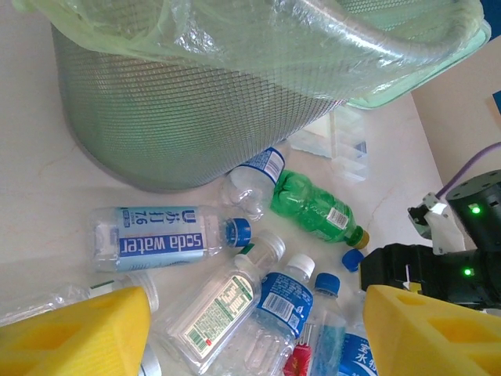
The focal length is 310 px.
> Please say which is farther from the gripper's fingertips: the green-and-white label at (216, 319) or the white cap at (300, 262).
white cap
> Farther from the gripper's fingertips: the green bottle at (322, 215) or the blue-labelled bottle at (143, 236)?
green bottle
